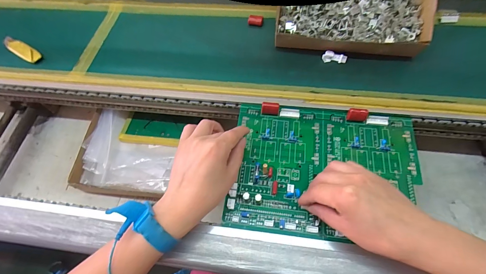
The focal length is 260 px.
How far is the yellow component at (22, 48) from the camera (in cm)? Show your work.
Opposite edges: (4, 38), (39, 60)
Actual size ≈ 7.2 cm
Size in pixels = √((39 − 4)² + (60 − 38)²) = 41 px
Depth = focal length × actual size ÷ size in pixels = 260 × 7.2 ÷ 41 = 45.7 cm
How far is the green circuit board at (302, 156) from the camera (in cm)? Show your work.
Opposite edges: (234, 184), (423, 183)
Actual size ≈ 24.2 cm
Size in pixels = √((423 − 234)² + (184 − 183)²) = 189 px
Depth = focal length × actual size ÷ size in pixels = 260 × 24.2 ÷ 189 = 33.3 cm
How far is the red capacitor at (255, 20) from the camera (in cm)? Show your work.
Opposite edges: (247, 20), (263, 20)
Actual size ≈ 2.8 cm
Size in pixels = 263 − 247 = 16 px
Depth = focal length × actual size ÷ size in pixels = 260 × 2.8 ÷ 16 = 45.5 cm
